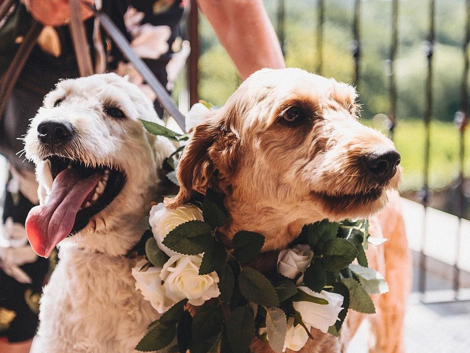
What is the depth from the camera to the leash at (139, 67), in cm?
116.9
